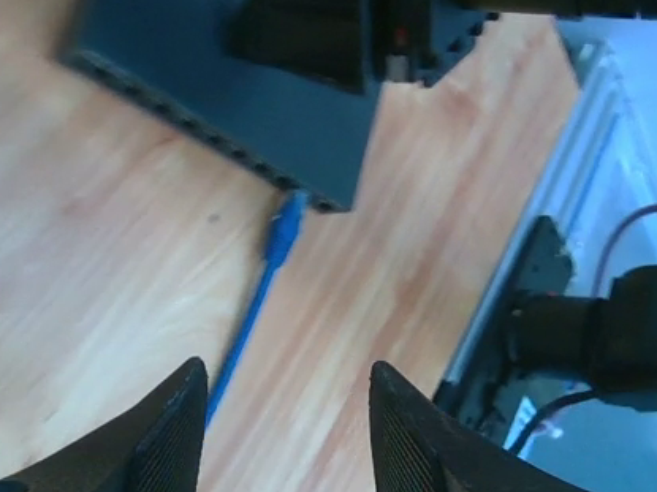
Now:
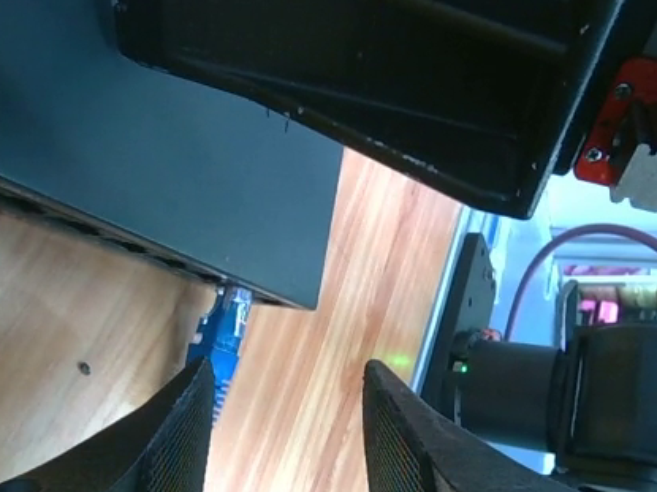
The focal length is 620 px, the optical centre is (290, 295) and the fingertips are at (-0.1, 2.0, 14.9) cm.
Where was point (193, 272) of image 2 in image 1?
[274, 176]
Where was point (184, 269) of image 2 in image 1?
[268, 174]
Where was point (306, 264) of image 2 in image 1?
[342, 174]
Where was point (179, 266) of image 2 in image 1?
[265, 170]
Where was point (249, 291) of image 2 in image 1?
[307, 192]
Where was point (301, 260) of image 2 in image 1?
[339, 170]
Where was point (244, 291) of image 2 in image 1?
[303, 192]
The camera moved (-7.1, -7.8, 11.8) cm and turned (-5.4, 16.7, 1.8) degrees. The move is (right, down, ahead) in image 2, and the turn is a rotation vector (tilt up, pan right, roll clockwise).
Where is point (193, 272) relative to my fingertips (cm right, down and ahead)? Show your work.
Same point in image 1: (274, 176)
Lens distortion: small
With the camera's turn undone = (274, 176) rotated by (5.4, -16.7, -1.8) degrees = (78, 109)
Disparity in y = 109 - 272 = -163 px
Pixels from centre = 109 - 295 = -186 px
Depth = (focal length * move down - pixels from centre * move ahead) / disparity = (620 * (-7.8) - (-186) * 11.8) / (-163) = (-4836 - (-2194.8)) / (-163) = -2641.2 / (-163) = 16.2 cm
Right of the camera = (x - centre x) * depth / focal length = (193 - 290) * 16.2 / 620 = -2.5 cm
Down from the camera = (y - centre y) * depth / focal length = (272 - 295) * 16.2 / 620 = -0.6 cm
From the fingertips = (right, down, depth) - fingertips = (-2.5, -0.6, 16.2) - (-0.1, 2.0, 14.9) = (-2.4, -2.6, 1.3) cm
Between the fingers? no
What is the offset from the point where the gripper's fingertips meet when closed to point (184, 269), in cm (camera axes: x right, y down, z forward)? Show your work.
Same point in image 1: (268, 174)
Lens distortion: small
With the camera's turn undone = (268, 174) rotated by (5.4, -16.7, -1.8) degrees = (72, 107)
Disparity in y = 107 - 269 = -162 px
Pixels from centre = 107 - 295 = -188 px
Depth = (focal length * move down - pixels from centre * move ahead) / disparity = (620 * (-7.8) - (-188) * 11.8) / (-162) = (-4836 - (-2218.4)) / (-162) = -2617.6 / (-162) = 16.2 cm
Right of the camera = (x - centre x) * depth / focal length = (184 - 290) * 16.2 / 620 = -2.8 cm
Down from the camera = (y - centre y) * depth / focal length = (269 - 295) * 16.2 / 620 = -0.7 cm
From the fingertips = (right, down, depth) - fingertips = (-2.8, -0.7, 16.2) - (-0.1, 2.0, 14.9) = (-2.7, -2.7, 1.3) cm
Between the fingers? no
